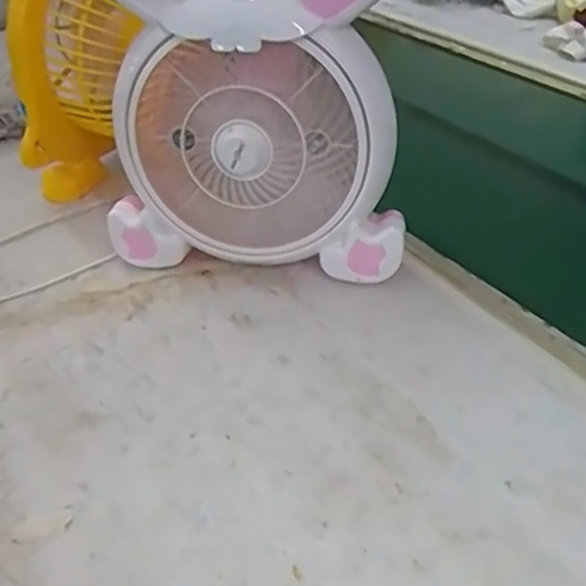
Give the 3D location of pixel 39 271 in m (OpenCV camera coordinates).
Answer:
(-0.243, -0.021, 0.637)

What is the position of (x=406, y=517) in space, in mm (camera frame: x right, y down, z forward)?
(66, 131, 390)

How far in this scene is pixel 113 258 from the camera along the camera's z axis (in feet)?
1.958

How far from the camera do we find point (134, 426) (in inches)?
17.52

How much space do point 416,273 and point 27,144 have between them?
1.283ft

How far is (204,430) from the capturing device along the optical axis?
44.3 centimetres

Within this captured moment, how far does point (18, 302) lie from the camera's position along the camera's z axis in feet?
1.808

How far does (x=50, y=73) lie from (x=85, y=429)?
0.371 m

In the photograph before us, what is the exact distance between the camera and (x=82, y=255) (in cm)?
65.5

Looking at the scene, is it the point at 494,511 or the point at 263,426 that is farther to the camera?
the point at 263,426

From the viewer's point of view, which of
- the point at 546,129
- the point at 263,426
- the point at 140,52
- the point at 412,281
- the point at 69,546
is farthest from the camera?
the point at 546,129

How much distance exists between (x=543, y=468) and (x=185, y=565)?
0.731ft

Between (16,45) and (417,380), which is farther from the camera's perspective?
(16,45)

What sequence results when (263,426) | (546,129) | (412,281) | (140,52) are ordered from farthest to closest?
1. (546,129)
2. (412,281)
3. (140,52)
4. (263,426)

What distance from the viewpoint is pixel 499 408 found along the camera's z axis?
452 mm

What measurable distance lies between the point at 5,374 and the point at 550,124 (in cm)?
74.9

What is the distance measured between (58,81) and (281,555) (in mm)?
511

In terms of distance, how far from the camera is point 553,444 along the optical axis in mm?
427

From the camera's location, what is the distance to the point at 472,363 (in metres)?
0.487

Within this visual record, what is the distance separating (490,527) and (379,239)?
235 millimetres

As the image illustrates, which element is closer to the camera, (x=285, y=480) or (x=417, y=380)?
(x=285, y=480)

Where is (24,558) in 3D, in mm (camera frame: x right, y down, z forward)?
(-150, 148, 380)

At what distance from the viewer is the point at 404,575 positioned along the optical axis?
1.190 feet
